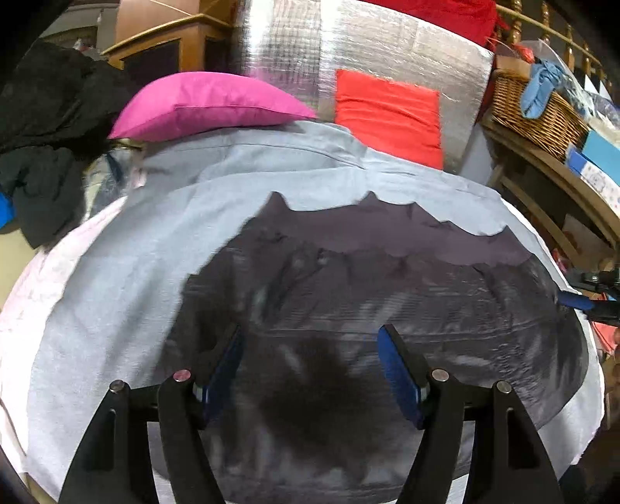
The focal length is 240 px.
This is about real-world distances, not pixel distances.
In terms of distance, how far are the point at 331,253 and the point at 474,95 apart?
1.009 metres

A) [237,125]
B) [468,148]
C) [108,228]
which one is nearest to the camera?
[108,228]

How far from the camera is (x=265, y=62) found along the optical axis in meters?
0.621

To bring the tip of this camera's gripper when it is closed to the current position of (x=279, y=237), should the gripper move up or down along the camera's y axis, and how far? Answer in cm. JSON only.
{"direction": "up", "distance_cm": 5.9}

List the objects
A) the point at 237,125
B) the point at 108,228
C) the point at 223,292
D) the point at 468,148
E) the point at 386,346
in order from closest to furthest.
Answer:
the point at 386,346, the point at 223,292, the point at 108,228, the point at 237,125, the point at 468,148

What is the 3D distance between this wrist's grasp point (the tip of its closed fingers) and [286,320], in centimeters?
3.2

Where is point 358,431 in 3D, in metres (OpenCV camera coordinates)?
(0.029, 0.094, 0.106)

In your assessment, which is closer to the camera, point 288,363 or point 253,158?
point 288,363

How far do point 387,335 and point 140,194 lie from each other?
0.515 m

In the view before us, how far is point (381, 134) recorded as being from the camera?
2.066 ft

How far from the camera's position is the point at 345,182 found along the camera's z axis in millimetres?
396

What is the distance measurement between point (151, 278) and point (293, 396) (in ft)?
0.662

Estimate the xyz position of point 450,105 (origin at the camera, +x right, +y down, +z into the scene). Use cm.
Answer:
(56.7, -62.6, 65.4)

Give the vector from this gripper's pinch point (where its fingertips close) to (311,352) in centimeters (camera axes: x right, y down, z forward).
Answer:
(0.3, 2.1, 1.0)

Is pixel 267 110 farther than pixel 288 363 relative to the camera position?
Yes

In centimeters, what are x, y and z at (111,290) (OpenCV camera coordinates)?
(-23.3, 3.2, 20.9)

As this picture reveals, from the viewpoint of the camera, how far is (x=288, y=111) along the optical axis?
37.5 cm

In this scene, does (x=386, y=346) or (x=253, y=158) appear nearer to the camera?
(x=386, y=346)

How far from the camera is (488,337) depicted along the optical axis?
0.140 metres

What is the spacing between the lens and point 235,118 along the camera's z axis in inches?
14.66

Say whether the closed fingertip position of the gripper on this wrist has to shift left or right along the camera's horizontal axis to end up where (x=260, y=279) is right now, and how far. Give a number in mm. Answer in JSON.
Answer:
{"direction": "left", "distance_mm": 35}

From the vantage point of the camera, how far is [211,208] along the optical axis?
1.027ft

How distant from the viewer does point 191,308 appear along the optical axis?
0.460 feet

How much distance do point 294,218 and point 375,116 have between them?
2.035ft

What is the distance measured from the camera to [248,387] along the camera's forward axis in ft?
0.388

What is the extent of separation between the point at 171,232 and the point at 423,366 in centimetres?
31.6

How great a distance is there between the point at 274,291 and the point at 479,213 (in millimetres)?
433
